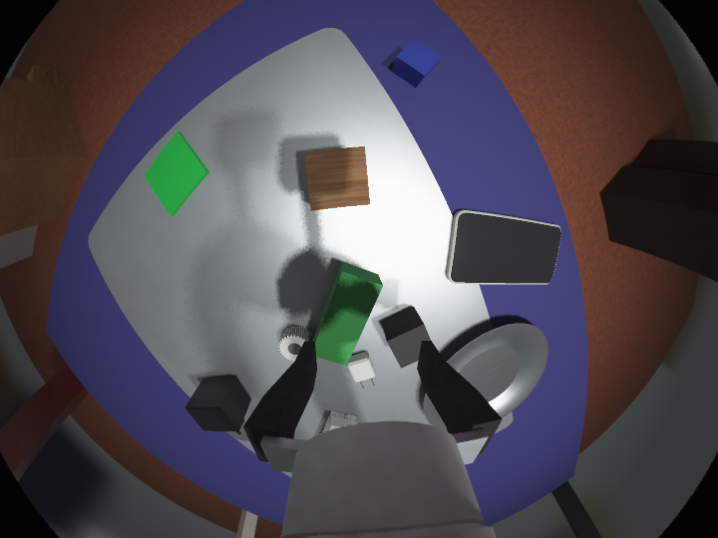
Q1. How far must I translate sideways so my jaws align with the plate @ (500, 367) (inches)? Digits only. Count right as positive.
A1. 7.2

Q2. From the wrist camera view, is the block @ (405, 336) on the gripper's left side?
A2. No

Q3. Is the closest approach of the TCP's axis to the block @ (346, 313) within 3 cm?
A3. Yes

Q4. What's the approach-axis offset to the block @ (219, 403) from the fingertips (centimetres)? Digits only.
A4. 3.1

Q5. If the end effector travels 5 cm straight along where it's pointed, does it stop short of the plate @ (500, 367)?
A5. Yes

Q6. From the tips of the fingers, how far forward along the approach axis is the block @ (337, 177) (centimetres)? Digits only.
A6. 4.6

